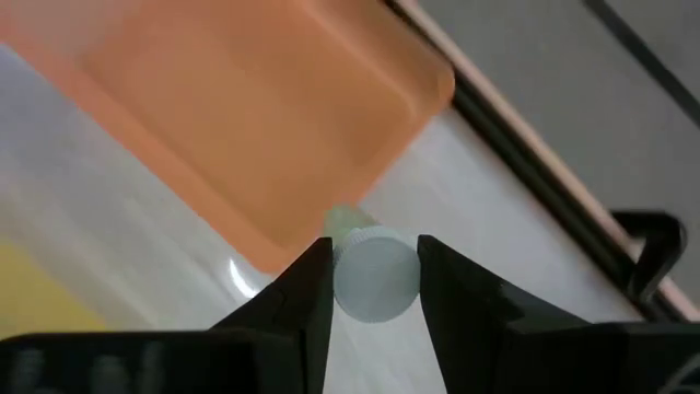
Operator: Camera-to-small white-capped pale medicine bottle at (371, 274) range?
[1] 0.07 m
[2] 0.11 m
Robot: 2
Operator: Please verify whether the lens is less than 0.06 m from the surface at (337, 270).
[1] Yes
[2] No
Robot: 2
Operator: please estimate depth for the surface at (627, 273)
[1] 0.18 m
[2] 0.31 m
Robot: 2
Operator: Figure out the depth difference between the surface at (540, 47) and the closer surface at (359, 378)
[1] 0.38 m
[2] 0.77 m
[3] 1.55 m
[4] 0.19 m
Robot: 2
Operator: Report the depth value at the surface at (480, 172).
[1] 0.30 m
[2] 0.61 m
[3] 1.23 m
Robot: 1
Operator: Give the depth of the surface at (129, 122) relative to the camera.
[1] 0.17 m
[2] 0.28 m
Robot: 2
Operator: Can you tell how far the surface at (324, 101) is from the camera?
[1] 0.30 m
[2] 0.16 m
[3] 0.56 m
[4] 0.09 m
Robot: 1
